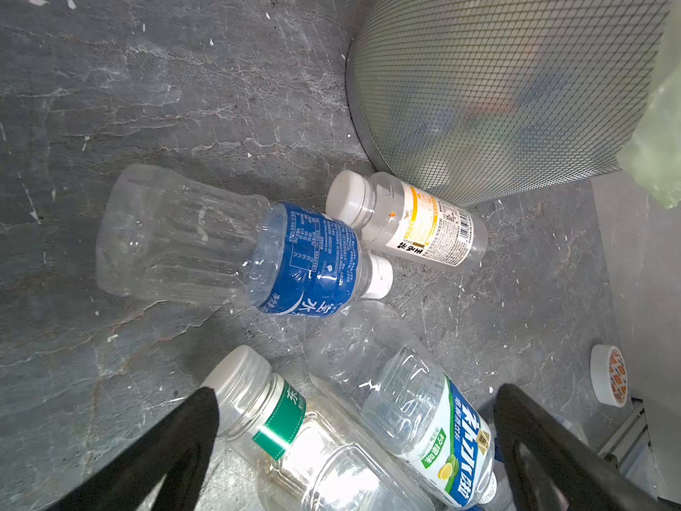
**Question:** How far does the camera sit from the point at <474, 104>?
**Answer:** It's about 177 mm away.

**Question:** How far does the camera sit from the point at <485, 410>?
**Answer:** It's about 314 mm away.

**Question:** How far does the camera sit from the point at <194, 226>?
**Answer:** It's about 133 mm away.

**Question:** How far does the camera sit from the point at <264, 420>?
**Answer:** It's about 155 mm away.

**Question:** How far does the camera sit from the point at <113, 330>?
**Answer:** It's about 165 mm away.

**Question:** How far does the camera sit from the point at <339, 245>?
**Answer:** It's about 168 mm away.

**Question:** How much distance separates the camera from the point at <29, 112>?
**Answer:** Somewhere near 156 mm.

